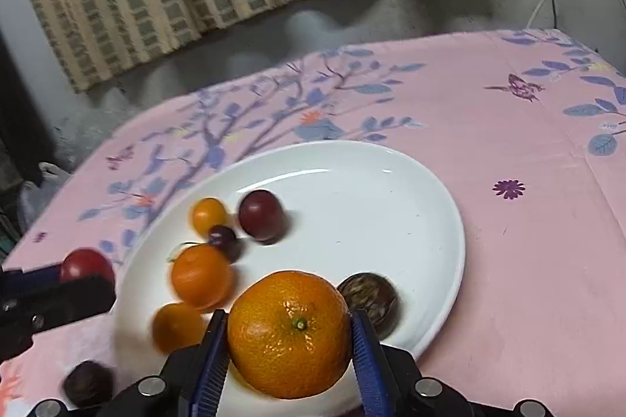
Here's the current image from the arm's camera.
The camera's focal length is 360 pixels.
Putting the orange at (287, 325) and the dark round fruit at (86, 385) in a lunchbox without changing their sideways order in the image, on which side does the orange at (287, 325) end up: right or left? Right.
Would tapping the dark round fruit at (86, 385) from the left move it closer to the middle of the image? Yes.
